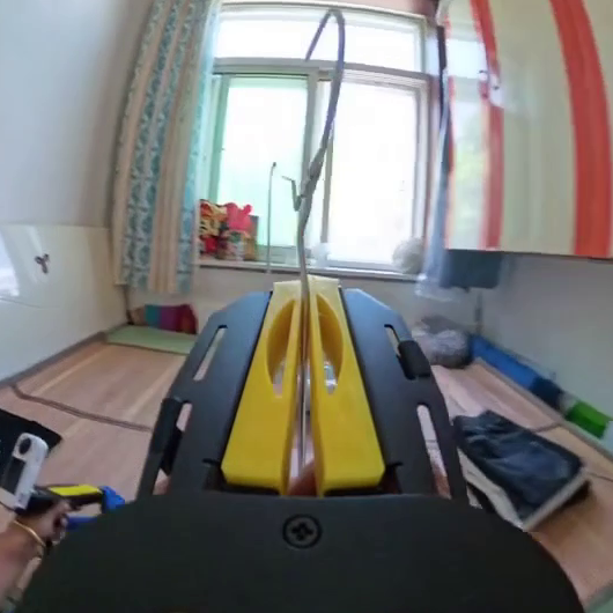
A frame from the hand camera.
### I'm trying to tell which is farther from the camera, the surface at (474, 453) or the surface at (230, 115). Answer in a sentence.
The surface at (230, 115) sits farther back.

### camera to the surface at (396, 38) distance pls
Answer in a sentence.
I'd estimate 2.39 m.

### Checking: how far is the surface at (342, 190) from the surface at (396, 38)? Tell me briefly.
Roughly 1.65 m in a straight line.

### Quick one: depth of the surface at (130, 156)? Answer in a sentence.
That's 2.35 m.

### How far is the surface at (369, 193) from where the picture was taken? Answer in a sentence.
The camera is 2.84 m from the surface at (369, 193).

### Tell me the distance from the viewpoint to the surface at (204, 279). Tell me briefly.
Roughly 2.76 m from the viewpoint.

